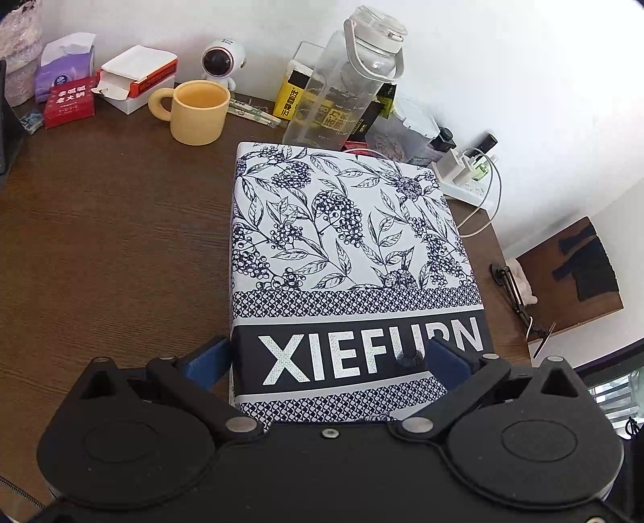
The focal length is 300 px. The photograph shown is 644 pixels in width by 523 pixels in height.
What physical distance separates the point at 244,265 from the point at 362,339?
2.66 inches

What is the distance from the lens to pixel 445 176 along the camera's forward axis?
1.998ft

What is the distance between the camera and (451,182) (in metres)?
0.621

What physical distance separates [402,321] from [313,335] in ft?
0.164

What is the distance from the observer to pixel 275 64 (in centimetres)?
49.0

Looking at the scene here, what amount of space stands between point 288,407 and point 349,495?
3.28 inches

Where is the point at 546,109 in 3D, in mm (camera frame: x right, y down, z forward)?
(561, -404, 550)

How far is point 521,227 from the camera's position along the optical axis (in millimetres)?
1008

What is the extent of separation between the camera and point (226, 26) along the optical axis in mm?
400

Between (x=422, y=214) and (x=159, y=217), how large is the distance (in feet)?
1.058

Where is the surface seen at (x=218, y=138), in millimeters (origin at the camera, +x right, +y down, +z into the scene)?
(-187, -213, 450)

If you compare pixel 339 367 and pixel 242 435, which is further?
pixel 339 367

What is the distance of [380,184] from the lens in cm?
19.6

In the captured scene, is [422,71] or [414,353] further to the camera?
[422,71]

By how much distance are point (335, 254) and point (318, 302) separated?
2.9 centimetres

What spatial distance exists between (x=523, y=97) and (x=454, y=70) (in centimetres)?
20.7

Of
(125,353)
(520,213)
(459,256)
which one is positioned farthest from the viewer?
(520,213)

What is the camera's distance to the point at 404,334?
15.2 cm

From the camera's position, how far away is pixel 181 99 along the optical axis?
1.270ft

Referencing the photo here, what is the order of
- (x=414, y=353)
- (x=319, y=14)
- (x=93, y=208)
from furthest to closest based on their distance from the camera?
(x=319, y=14), (x=93, y=208), (x=414, y=353)

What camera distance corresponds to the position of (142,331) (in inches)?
10.92

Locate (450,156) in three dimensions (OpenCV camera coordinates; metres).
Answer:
(0.262, -0.238, 0.590)

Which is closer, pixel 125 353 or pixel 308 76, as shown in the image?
pixel 125 353
